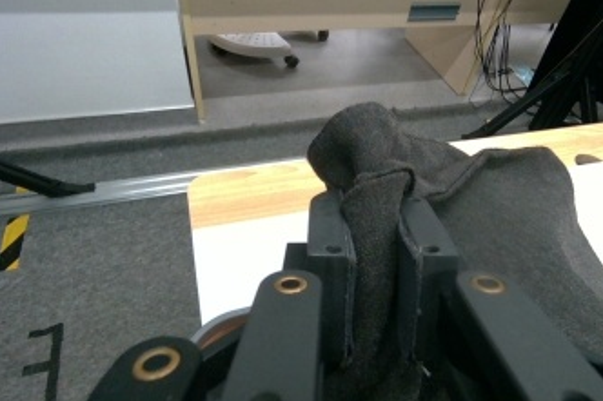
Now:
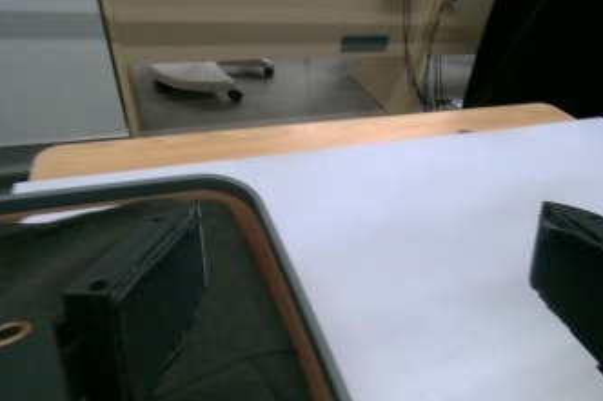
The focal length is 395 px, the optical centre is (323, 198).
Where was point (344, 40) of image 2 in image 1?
[412, 9]
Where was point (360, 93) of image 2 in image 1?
[418, 60]
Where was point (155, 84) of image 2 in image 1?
[211, 47]
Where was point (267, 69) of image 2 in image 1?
[322, 32]
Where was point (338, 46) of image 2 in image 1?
[406, 15]
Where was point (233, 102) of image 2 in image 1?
[289, 68]
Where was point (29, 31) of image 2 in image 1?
[106, 4]
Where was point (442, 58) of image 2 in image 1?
[512, 26]
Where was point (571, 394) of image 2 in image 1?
out of view
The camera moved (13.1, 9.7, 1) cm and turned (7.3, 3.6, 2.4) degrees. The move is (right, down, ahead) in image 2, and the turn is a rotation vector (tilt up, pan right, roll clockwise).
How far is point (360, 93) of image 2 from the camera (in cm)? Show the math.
Same point in image 1: (418, 60)
Lens distortion: small
Without the rotation = (418, 60) rotated by (-7.3, -3.6, -2.4) degrees = (385, 113)
Shift in x = 385 - 360 = 25 px
Pixels from centre = 385 - 323 = 62 px
Depth = (focal length · move right - pixels from centre · move ahead) / shift = (395 · 13.1 - 62 · 1) / 25 = (5174.5 - 62) / 25 = 5112.5 / 25 = 204.5 cm
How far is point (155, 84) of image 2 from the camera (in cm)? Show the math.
Same point in image 1: (211, 47)
Lens distortion: small
Without the rotation = (211, 47) rotated by (-7.3, -3.6, -2.4) degrees = (183, 105)
Shift in x = 183 - 155 = 28 px
Pixels from centre = 183 - 323 = -140 px
Depth = (focal length · move right - pixels from centre · move ahead) / shift = (395 · 13.1 - (-140) · 1) / 28 = (5174.5 - (-140)) / 28 = 5314.5 / 28 = 189.8 cm
